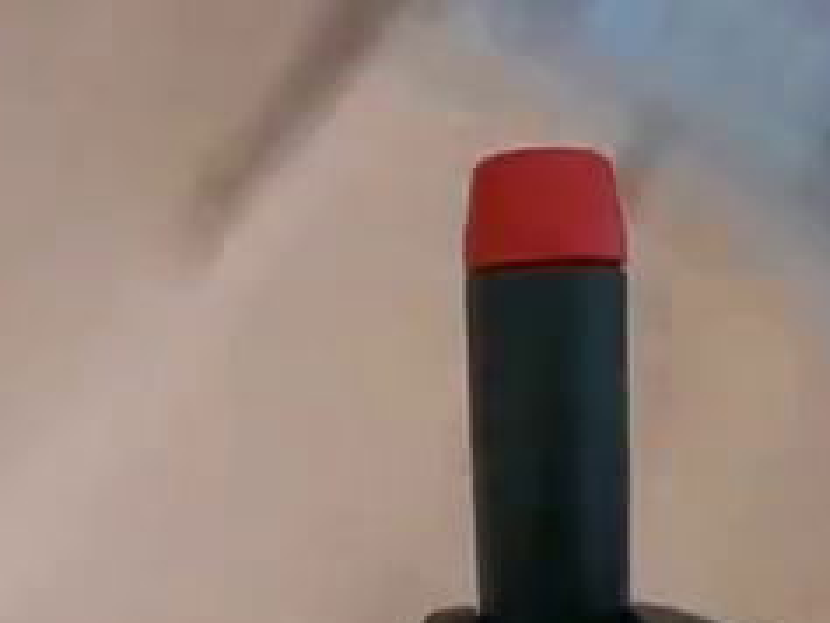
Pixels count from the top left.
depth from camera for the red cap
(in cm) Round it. 10 centimeters.
